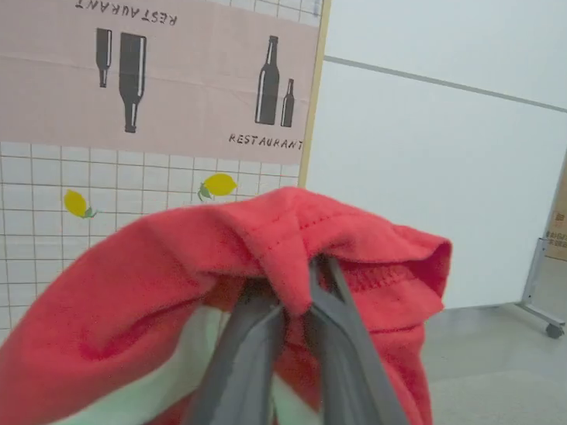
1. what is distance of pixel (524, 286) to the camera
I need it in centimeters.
About 152.2 centimeters from the camera.
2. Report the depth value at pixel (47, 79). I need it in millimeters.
Somewhere near 658 millimeters.
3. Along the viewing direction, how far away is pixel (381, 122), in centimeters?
I'd say 108.3 centimeters.
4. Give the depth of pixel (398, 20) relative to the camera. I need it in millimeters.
Approximately 1050 millimeters.
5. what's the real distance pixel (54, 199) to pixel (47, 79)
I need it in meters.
Around 0.220 meters, point to point.
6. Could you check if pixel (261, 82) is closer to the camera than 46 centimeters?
no
